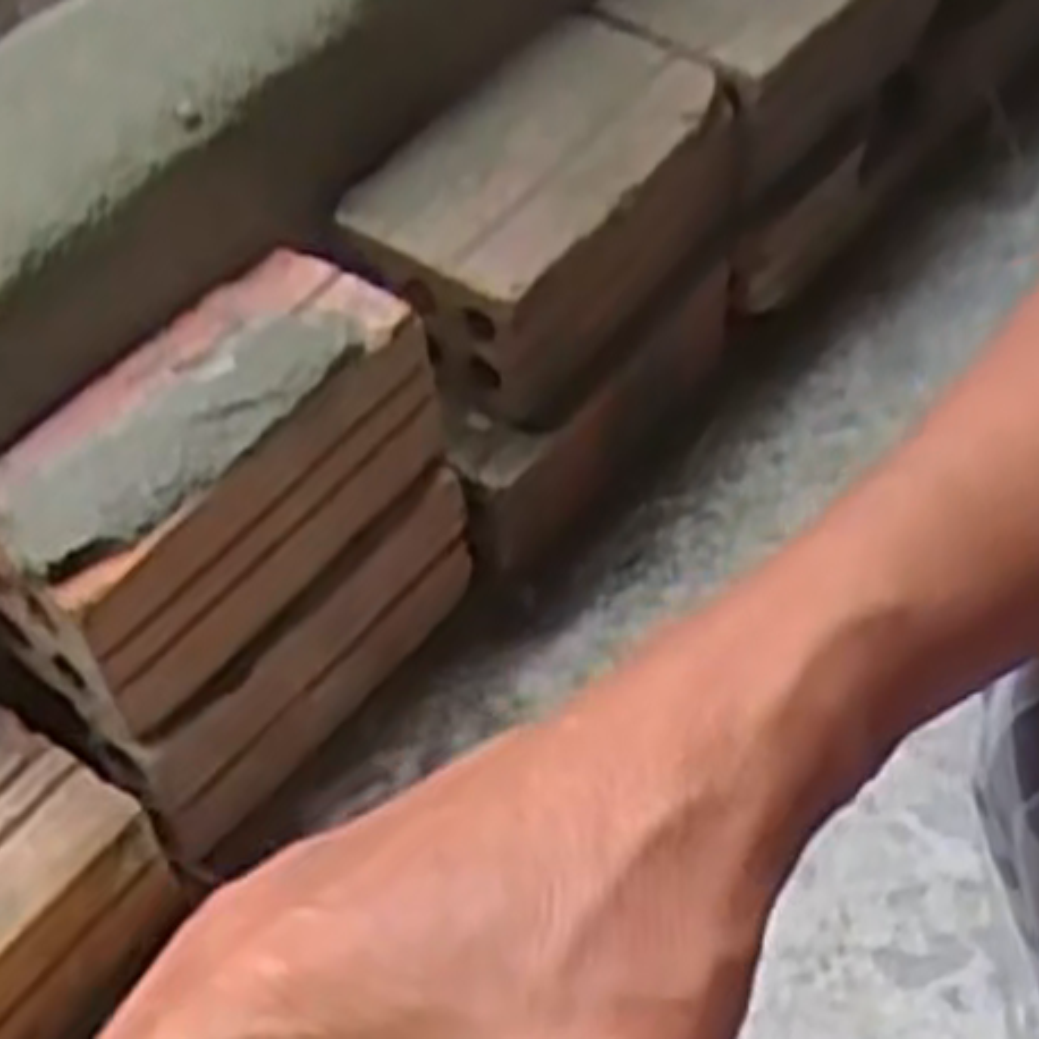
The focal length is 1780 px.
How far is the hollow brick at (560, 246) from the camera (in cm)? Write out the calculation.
Edge pixels: (422, 318), (717, 76)
Physical size ≈ 16.1 cm
Apparent size = √((717 - 422)² + (318 - 76)²) = 382 px
Distance = focal length × physical size / apparent size = 1780 × 16.1 / 382 = 75.0 cm
